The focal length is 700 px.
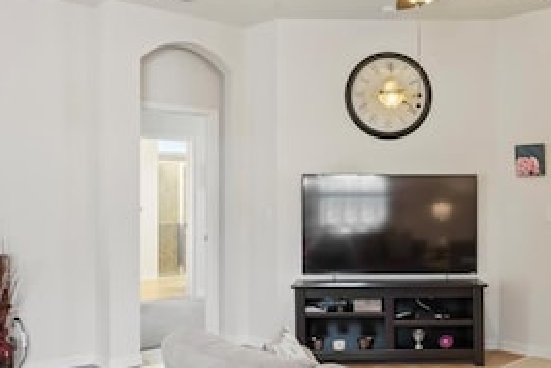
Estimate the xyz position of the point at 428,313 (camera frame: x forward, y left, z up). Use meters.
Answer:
(5.51, -1.23, -1.03)

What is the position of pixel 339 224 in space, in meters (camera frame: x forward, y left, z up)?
(5.62, -0.52, -0.32)

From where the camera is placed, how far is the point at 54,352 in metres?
5.58

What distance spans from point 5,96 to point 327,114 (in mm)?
2382

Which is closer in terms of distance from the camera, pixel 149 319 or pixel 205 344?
pixel 205 344

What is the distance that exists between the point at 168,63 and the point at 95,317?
84.2 inches

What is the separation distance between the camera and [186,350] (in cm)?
231

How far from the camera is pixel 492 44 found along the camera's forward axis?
5.69 metres

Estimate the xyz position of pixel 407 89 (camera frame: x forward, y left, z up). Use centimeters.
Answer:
(576, -111, 79)

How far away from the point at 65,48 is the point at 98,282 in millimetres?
1797

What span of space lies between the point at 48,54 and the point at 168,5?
3.11 feet

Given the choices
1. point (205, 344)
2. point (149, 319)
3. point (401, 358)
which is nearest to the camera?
point (205, 344)

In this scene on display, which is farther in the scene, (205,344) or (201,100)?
(201,100)

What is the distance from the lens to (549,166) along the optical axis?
17.5 ft

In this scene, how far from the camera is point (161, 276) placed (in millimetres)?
9162

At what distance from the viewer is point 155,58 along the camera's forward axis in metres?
6.07

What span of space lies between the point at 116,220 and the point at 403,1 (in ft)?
9.73

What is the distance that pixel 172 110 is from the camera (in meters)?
6.19

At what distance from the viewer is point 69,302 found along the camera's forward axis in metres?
5.64

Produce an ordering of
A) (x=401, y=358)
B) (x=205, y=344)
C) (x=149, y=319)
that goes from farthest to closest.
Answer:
(x=149, y=319)
(x=401, y=358)
(x=205, y=344)

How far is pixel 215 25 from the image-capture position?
6.07m

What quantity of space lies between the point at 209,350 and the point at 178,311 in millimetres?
5636

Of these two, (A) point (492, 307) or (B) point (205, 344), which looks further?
(A) point (492, 307)
